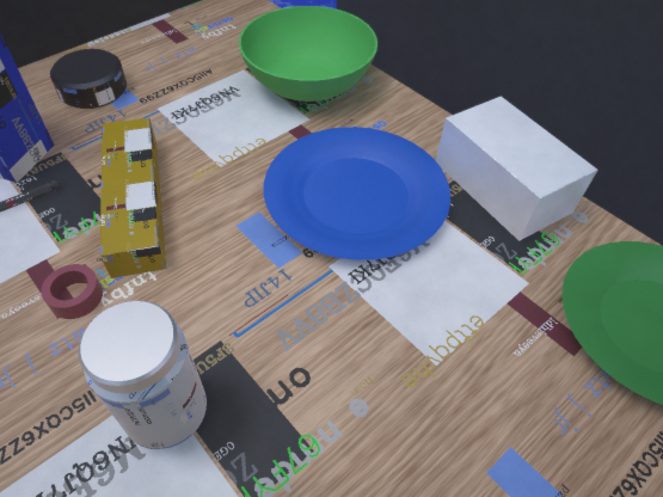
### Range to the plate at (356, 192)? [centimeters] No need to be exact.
Approximately 57 centimeters.

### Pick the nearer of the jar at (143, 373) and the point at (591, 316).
The jar at (143, 373), it seems.

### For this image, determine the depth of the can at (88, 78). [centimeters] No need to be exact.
The camera is 63 centimeters from the can at (88, 78).

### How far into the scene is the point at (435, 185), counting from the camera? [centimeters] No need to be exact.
About 57 centimeters.

